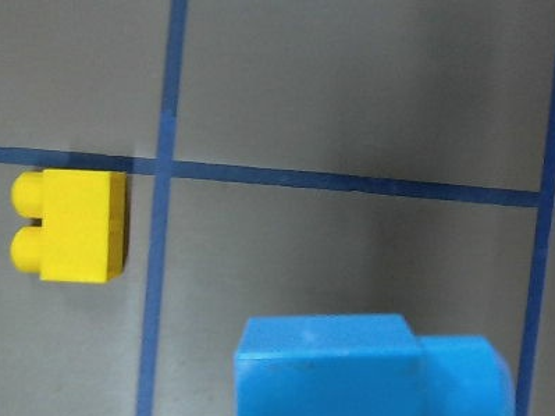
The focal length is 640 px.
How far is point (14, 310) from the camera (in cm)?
39.3
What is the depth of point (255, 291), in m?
0.402
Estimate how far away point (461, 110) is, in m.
0.404
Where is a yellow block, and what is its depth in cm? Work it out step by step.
Location: (74, 246)
Edge pixels: (65, 280), (70, 170)
Span in pixels = √((70 - 65)² + (280 - 170)²) = 110 px
Real span ≈ 6.3 cm
Depth = focal length · real span / span in pixels = 640 · 6.3 / 110 = 36.7 cm
